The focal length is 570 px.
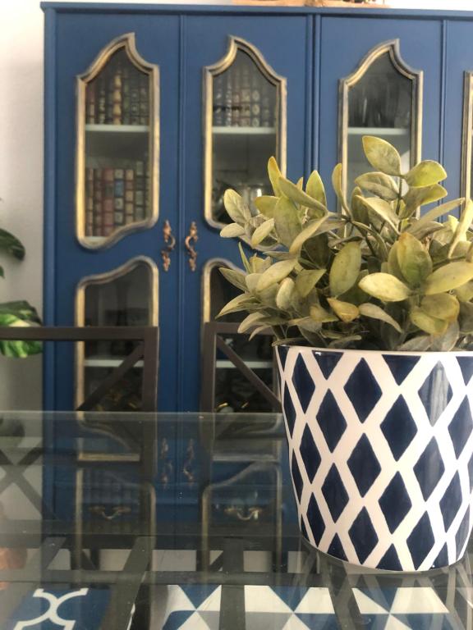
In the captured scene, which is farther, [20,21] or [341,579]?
[20,21]

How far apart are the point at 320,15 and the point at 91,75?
73 cm

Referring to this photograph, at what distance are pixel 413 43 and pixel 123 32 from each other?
900 mm

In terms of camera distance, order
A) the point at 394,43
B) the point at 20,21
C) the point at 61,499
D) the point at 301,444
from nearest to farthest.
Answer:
the point at 301,444
the point at 61,499
the point at 394,43
the point at 20,21

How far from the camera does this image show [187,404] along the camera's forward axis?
1.80 metres

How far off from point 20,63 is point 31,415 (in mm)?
1722

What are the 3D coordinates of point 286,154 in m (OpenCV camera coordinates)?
(0.16, -0.50, 1.79)

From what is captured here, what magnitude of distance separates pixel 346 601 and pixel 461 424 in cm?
13

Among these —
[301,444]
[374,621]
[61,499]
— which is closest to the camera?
[374,621]

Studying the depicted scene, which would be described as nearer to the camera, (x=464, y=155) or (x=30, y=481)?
(x=30, y=481)

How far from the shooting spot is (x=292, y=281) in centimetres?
37

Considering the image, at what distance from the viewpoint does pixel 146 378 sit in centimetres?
111

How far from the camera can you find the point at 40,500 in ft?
1.77

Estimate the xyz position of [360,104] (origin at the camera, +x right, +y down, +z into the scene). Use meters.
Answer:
(0.40, -0.67, 1.81)

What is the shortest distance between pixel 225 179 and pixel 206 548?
1510 mm

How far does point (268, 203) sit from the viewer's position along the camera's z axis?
1.30 ft

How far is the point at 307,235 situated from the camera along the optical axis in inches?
13.1

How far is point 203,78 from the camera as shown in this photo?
1768 mm

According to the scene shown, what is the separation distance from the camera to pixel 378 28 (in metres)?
1.76

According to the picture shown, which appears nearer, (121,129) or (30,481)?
(30,481)

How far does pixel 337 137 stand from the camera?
1782mm

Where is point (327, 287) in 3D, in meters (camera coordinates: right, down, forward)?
(0.06, -0.02, 0.38)

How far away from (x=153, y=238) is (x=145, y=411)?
0.81m
